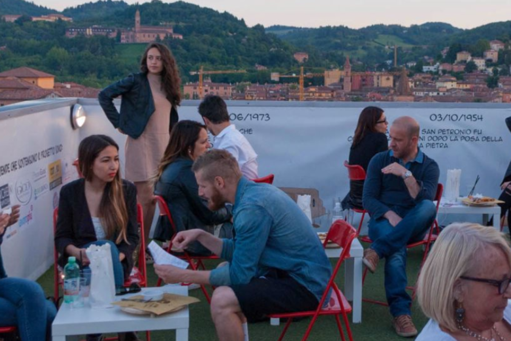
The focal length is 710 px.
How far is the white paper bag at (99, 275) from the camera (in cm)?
340.2
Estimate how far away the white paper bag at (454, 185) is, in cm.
666.0
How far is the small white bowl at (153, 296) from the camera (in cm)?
333.8
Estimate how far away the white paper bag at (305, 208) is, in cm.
512.1
